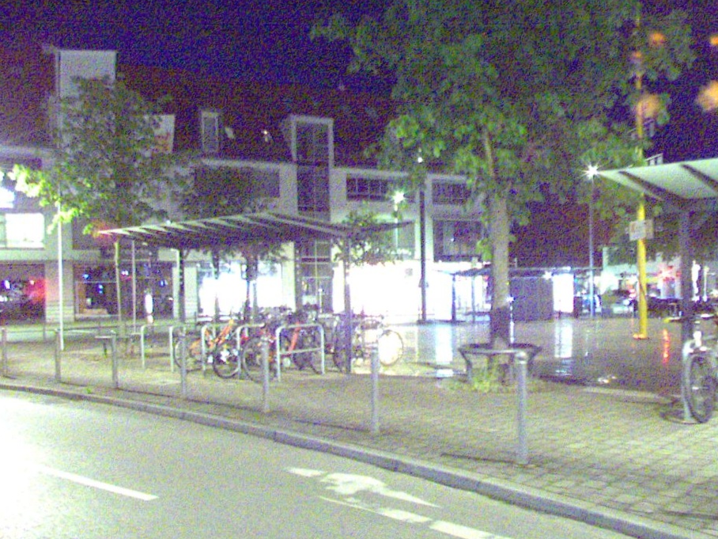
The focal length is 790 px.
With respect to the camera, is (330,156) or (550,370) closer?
(550,370)

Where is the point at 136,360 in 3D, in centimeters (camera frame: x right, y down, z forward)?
(-503, 201, 1778)

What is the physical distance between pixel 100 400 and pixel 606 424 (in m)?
7.24

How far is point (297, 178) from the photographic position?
181ft

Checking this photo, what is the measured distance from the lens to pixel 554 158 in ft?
35.7

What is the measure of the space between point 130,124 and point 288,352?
8.98 metres

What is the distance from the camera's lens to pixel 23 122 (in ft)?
155

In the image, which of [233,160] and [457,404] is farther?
[233,160]

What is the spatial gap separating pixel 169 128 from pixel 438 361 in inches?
668

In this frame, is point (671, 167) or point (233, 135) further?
point (233, 135)

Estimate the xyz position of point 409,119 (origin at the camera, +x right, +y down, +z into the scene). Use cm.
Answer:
(62, -181, 983)

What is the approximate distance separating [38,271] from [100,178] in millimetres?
30156

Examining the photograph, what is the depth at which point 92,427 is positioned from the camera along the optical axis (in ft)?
31.3

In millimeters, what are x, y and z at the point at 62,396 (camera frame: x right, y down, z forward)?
(-4665, 1955, 12407)

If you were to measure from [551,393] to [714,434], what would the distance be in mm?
3152

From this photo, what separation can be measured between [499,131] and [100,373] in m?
8.92

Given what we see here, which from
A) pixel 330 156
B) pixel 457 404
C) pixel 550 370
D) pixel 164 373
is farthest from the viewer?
pixel 330 156

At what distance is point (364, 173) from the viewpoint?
57.8 m

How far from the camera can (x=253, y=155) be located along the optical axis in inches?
2117

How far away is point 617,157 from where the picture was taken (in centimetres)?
925

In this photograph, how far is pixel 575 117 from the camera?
10.9 meters

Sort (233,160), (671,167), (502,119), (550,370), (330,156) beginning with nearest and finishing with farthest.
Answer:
(671,167) < (502,119) < (550,370) < (233,160) < (330,156)

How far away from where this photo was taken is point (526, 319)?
3854 cm
